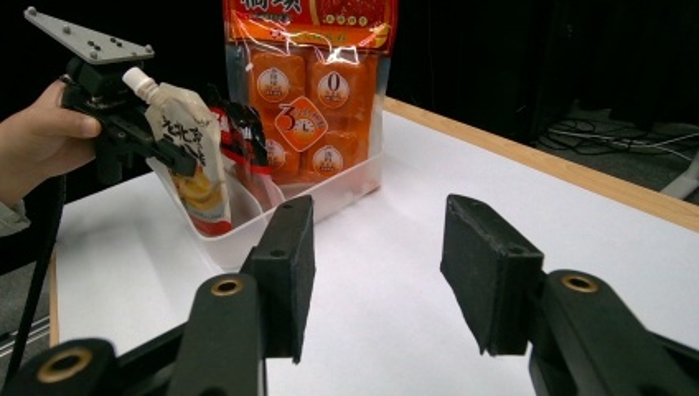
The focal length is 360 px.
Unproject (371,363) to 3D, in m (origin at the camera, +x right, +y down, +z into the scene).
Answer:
(0.017, 0.122, 0.264)

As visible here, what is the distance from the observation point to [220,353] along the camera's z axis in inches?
2.05

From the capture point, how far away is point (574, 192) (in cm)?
39.2

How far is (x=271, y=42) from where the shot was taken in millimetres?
388

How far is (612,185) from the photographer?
41.2cm

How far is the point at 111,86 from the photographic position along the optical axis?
33.5 cm

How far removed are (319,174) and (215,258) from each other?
149 mm

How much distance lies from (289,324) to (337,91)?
0.349 meters

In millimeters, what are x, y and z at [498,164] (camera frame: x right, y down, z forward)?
(189, -43, 452)

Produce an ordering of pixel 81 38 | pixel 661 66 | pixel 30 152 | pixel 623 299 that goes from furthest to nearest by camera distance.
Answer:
pixel 661 66, pixel 30 152, pixel 81 38, pixel 623 299

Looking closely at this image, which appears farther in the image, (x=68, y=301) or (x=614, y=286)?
(x=68, y=301)

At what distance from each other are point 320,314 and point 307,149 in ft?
0.630

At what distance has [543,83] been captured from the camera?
4.963 ft

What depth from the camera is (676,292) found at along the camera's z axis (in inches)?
11.05

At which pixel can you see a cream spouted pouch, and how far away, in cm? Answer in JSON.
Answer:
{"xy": [187, 141], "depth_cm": 31.7}

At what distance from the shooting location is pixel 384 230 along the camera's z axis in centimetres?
38.0

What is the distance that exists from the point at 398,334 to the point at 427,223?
135 mm

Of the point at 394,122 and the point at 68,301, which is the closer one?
the point at 68,301
